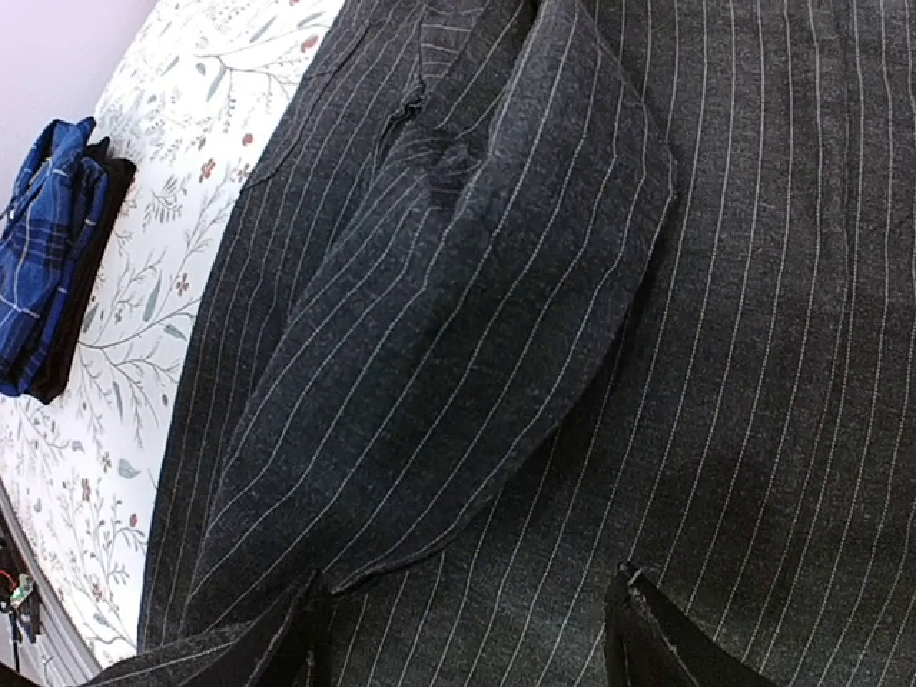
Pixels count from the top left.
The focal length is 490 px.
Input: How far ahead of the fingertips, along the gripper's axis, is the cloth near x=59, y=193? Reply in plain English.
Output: Looks like 24.2 centimeters.
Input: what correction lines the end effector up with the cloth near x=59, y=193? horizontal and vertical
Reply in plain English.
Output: Roughly 31.5 centimeters left and 7.2 centimeters up.
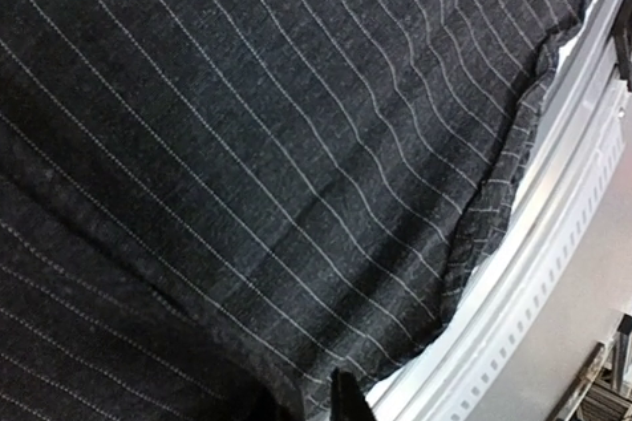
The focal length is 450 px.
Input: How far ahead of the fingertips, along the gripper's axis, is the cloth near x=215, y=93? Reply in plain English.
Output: Looks like 5.0 centimeters.
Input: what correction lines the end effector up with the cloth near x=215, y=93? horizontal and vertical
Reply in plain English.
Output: Roughly 2.5 centimeters left and 5.3 centimeters up.
